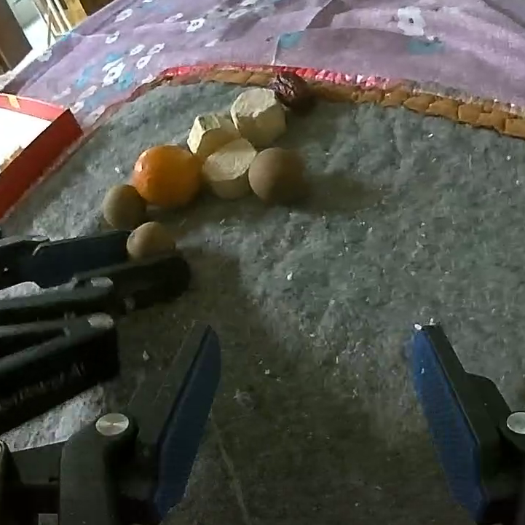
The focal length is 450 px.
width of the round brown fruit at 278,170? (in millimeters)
24 mm
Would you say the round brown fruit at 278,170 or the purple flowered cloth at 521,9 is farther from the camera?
the purple flowered cloth
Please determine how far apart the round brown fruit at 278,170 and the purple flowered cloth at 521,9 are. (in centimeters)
24.1 cm
